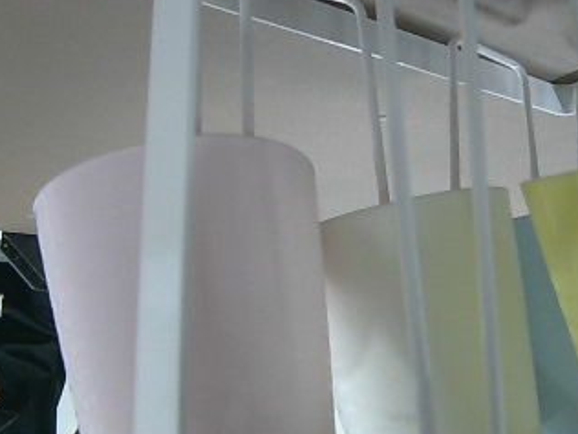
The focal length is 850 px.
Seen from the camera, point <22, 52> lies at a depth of 35.4 centimeters.
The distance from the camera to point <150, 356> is 17.2 centimeters.
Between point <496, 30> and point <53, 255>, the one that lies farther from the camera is point <496, 30>.
